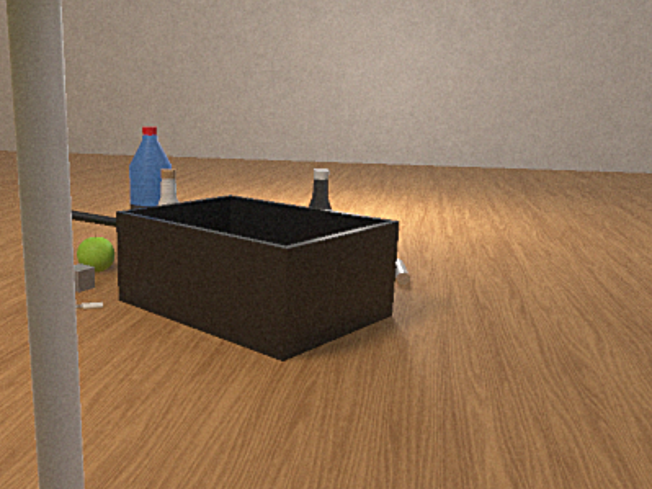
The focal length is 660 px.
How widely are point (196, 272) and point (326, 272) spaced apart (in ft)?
0.682

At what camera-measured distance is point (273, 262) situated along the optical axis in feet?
3.109

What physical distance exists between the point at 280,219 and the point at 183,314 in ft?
1.035

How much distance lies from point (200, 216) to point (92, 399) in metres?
0.580

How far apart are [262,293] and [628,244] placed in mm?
1268

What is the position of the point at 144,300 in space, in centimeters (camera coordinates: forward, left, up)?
(114.3, 32.4, -9.9)

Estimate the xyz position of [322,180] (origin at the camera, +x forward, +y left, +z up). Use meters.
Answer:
(1.334, 0.012, 0.126)

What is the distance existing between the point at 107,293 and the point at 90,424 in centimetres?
52.7

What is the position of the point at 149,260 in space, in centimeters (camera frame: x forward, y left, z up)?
(111.7, 30.8, -2.8)

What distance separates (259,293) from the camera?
3.196 ft

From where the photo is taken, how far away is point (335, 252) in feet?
3.374

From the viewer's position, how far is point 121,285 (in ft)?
3.865

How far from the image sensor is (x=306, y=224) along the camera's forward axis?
4.178ft

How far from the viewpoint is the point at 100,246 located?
1342 mm

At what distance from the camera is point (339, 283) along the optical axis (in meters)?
1.051

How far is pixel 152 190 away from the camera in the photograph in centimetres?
130.7

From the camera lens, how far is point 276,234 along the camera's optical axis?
132.0 cm
